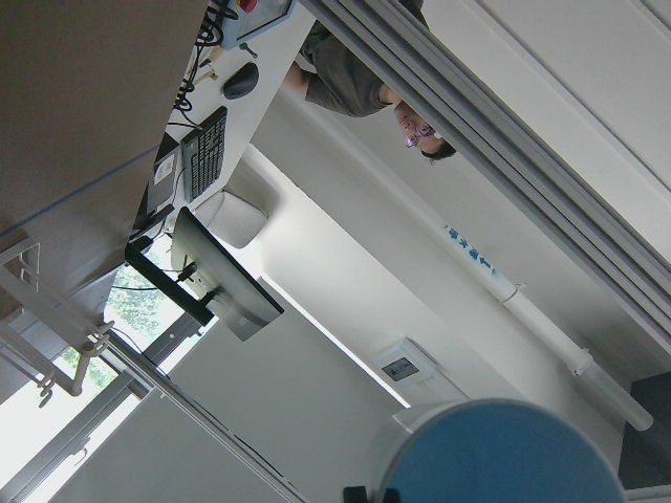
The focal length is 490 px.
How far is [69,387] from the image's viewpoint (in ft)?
2.58

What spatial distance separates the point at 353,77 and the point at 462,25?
86.7 centimetres

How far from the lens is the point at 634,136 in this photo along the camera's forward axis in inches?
86.29

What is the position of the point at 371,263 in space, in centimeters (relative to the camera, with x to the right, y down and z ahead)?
(18.2, 4.8, 249.0)

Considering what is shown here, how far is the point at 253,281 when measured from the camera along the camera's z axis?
1.05m

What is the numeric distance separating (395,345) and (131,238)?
1826mm

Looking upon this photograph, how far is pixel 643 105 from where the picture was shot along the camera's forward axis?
2105 mm

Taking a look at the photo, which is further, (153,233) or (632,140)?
(632,140)

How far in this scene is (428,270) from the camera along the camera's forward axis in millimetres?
2557

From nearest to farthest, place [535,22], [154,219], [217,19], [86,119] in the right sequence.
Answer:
[86,119], [217,19], [154,219], [535,22]

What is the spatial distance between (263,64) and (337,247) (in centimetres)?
142.1

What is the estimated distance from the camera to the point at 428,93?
1.624 ft

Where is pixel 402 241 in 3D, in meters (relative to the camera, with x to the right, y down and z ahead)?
(0.346, -0.066, 2.557)

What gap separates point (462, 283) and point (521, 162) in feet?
7.23

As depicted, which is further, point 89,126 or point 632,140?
point 632,140

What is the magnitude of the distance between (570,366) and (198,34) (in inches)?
102.69

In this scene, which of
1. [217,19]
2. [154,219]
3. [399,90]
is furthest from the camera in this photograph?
[154,219]

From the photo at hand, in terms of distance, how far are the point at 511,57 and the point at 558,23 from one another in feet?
0.78

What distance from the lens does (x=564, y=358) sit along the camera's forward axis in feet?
8.67

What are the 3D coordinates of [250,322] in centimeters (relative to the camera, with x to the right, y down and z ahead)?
(-21.9, 17.3, 124.2)

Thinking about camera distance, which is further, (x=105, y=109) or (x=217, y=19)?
(x=217, y=19)

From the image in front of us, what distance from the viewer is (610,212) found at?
494mm

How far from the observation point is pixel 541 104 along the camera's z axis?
7.606 feet
